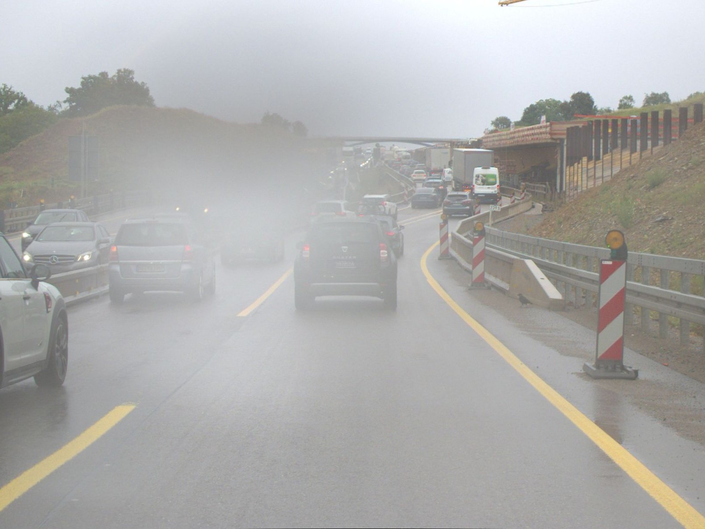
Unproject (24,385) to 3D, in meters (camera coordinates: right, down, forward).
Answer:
(-2.33, 0.86, 10.76)

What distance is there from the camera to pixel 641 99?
50.1 ft

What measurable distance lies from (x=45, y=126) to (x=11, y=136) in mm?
255

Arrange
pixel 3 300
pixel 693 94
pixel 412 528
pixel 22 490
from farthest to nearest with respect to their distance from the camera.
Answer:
1. pixel 693 94
2. pixel 3 300
3. pixel 22 490
4. pixel 412 528

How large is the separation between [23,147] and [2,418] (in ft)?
6.30

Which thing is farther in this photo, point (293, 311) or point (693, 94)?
point (293, 311)

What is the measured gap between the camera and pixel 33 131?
10775 millimetres

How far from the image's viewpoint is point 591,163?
606 inches

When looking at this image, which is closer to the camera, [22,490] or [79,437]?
[22,490]

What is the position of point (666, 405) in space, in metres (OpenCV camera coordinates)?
(2.77, 1.24, 13.31)

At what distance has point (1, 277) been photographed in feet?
35.4

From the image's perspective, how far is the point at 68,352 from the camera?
428 inches

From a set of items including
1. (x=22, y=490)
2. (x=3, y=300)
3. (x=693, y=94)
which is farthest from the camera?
(x=693, y=94)

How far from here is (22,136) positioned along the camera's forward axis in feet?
35.5

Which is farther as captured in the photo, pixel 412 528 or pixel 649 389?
pixel 649 389

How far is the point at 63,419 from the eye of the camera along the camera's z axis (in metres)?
10.8

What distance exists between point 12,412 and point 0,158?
5.93 ft

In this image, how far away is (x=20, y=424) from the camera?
10.7 metres

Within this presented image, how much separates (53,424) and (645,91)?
7.34m

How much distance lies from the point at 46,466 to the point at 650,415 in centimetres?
700

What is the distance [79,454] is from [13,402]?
630 mm

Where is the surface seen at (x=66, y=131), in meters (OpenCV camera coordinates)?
(-2.05, -0.94, 10.81)

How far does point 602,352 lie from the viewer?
15397 mm
